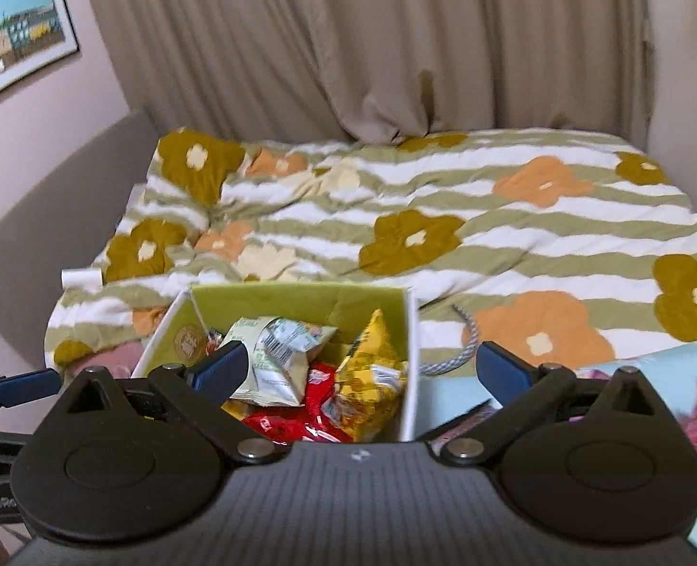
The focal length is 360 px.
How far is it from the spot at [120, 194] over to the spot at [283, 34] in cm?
It comes to 86.1 centimetres.
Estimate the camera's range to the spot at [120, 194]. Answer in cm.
Its depth is about 115.3 centimetres.
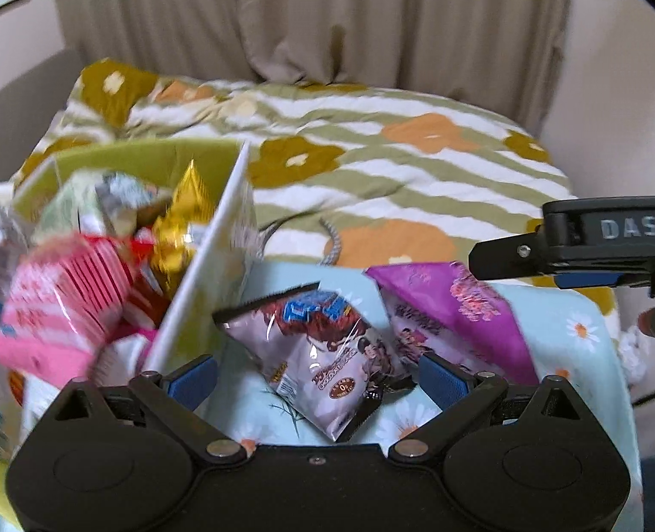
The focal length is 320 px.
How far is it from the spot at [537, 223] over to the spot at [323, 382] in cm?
It comes to 69.7 centimetres.
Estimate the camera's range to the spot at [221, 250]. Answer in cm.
Its depth is about 19.0 centimetres.
